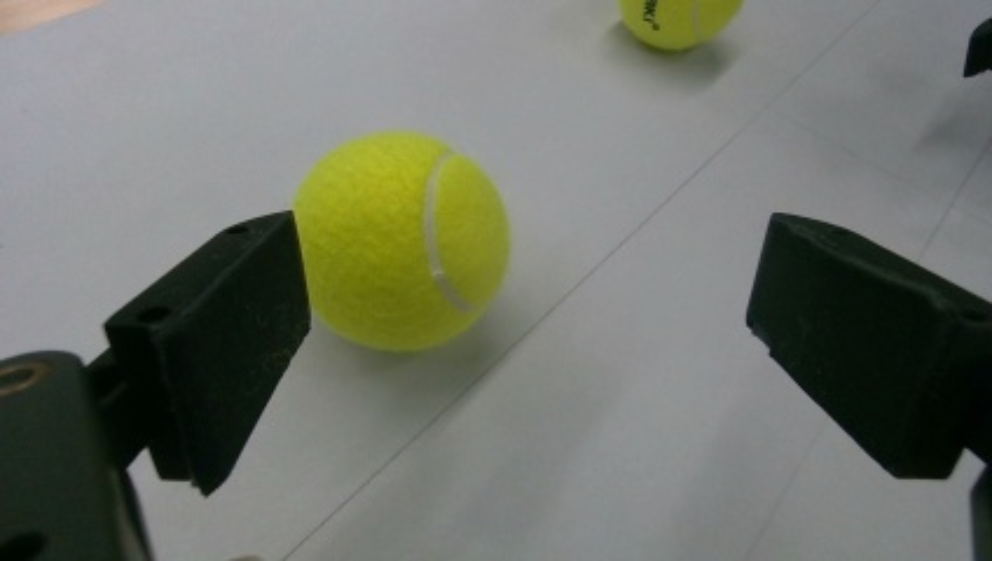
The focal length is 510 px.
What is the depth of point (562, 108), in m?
0.25
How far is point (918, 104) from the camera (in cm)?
27.0
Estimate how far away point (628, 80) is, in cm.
26.5
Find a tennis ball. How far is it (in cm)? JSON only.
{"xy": [398, 206], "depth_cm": 12.7}
